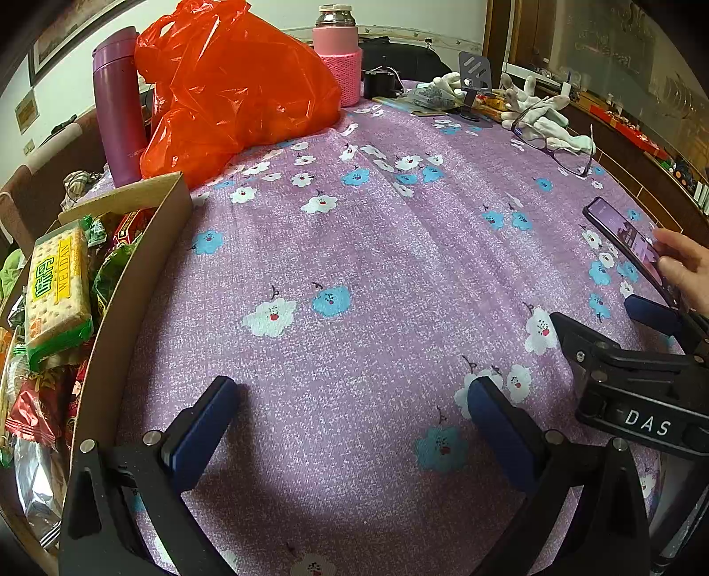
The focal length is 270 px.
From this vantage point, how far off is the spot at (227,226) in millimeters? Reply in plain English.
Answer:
178 mm, roughly.
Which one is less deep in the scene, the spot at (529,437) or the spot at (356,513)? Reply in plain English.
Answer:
Looks like the spot at (529,437).
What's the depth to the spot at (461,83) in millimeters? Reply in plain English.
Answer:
I'd estimate 306 mm.
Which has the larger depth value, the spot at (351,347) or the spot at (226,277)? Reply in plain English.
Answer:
the spot at (226,277)
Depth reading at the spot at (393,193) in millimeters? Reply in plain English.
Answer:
Roughly 193 mm.
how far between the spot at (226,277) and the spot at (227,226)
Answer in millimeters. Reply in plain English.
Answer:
Looks like 50 mm.
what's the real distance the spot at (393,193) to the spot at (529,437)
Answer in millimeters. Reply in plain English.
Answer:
~180 mm
